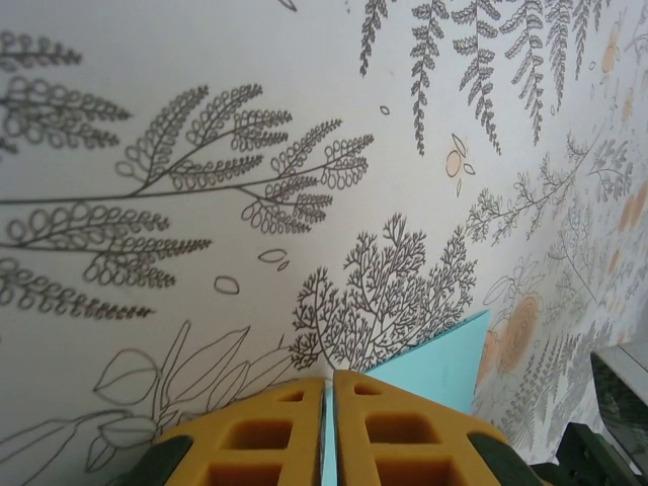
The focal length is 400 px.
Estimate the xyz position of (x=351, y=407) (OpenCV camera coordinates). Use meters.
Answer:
(0.006, 0.030, 0.072)

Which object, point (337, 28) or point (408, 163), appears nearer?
point (337, 28)

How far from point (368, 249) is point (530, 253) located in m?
0.109

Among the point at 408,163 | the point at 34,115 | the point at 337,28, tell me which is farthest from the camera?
the point at 408,163

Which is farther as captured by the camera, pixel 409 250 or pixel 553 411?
pixel 553 411

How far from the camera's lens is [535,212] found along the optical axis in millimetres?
161

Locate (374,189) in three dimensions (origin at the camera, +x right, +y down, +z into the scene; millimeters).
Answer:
(12, -12, 89)

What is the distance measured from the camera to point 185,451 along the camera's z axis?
0.060 meters

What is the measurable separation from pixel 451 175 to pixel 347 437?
0.076 metres

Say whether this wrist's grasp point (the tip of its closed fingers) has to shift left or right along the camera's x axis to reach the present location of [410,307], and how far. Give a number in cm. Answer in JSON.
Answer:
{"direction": "right", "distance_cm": 2.4}

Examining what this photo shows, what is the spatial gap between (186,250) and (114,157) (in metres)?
0.017

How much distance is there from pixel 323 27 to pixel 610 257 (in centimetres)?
30.7

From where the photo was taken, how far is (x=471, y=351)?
152 millimetres

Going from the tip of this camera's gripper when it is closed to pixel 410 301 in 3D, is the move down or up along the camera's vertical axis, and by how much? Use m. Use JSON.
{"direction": "up", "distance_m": 0.019}

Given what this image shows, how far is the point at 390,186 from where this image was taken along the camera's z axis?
0.093 metres

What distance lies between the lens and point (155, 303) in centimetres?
6.1

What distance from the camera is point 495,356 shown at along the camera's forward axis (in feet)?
0.569

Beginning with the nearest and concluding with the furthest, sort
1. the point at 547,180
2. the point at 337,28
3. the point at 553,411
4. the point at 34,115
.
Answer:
the point at 34,115 → the point at 337,28 → the point at 547,180 → the point at 553,411

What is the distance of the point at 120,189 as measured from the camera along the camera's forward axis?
2.12 inches

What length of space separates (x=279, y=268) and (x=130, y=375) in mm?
31

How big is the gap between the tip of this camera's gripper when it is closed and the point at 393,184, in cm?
5.1

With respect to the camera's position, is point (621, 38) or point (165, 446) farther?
point (621, 38)

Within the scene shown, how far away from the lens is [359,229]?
8.9 centimetres

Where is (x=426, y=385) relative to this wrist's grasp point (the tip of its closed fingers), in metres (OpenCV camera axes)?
(0.034, 0.013, 0.039)

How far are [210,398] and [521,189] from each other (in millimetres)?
129

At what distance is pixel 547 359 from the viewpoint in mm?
238

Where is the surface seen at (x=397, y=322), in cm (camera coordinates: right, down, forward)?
(2.2, 2.2, 11.0)
